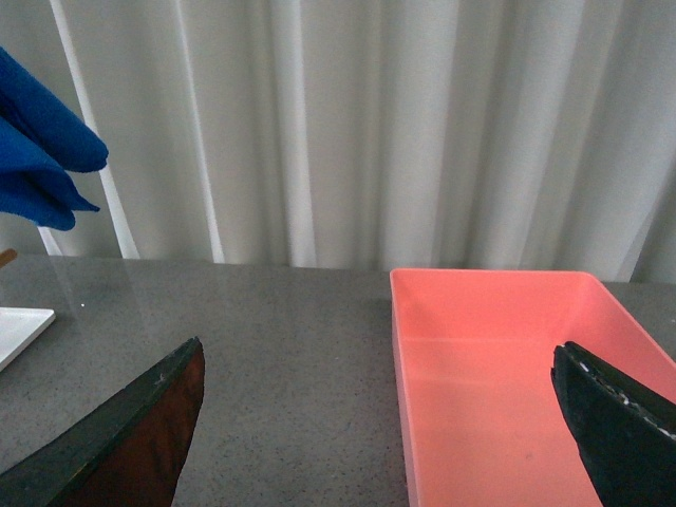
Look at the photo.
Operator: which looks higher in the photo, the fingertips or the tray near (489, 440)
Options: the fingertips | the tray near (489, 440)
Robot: the fingertips
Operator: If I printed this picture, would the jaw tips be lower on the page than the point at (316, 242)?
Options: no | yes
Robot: yes
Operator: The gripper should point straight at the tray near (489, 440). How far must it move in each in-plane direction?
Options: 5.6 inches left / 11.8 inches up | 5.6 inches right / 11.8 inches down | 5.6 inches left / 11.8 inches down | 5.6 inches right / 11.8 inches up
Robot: 5.6 inches right / 11.8 inches down
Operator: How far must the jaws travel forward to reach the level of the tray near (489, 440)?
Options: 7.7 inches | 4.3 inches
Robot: 7.7 inches
